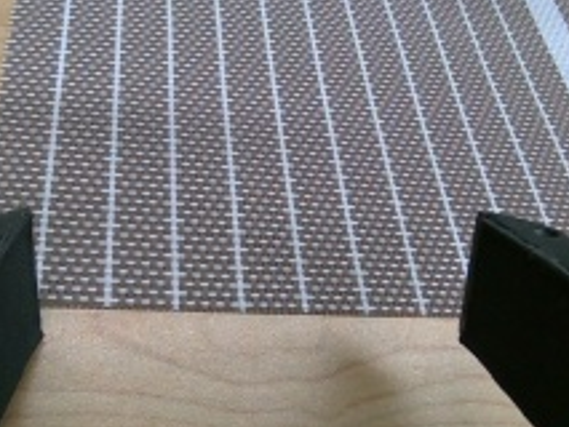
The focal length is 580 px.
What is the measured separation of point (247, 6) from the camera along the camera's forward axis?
6.12 inches

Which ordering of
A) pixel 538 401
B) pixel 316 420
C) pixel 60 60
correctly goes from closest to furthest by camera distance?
pixel 538 401
pixel 316 420
pixel 60 60

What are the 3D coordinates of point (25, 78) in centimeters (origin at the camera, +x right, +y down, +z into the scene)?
(-5.7, -3.0, 12.2)

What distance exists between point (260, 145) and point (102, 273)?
0.05 metres

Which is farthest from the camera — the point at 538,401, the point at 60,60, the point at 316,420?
the point at 60,60

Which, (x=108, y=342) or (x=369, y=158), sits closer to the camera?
(x=108, y=342)

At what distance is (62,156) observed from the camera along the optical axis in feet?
0.38

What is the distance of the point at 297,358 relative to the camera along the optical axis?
109 mm

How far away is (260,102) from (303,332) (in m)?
0.06

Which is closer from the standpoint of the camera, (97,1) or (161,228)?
(161,228)

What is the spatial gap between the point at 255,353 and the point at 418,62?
97mm

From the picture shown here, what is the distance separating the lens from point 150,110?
12.8 cm

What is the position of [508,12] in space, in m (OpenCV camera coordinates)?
(0.068, -0.062, 0.189)

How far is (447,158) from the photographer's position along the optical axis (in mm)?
148

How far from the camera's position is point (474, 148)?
15.3cm

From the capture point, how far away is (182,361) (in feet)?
0.34

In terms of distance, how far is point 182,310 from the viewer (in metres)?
0.11

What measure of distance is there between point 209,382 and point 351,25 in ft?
0.35

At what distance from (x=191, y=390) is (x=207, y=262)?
0.03 metres

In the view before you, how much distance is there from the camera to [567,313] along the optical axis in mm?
77

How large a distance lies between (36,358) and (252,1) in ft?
0.36

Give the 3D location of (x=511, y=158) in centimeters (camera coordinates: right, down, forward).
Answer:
(5.6, -1.4, 15.5)

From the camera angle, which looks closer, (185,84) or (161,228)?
(161,228)
